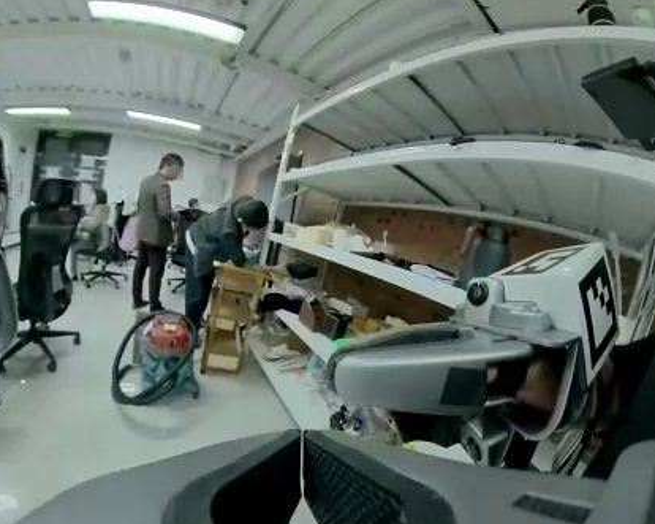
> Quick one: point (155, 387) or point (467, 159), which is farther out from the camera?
point (155, 387)
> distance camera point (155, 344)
106.7 cm
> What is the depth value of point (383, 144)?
182.7 cm
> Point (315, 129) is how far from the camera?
182.2 cm
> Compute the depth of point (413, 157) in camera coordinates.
89.9 cm
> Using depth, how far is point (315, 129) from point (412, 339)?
199.5 cm
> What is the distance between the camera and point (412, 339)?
16.4 cm
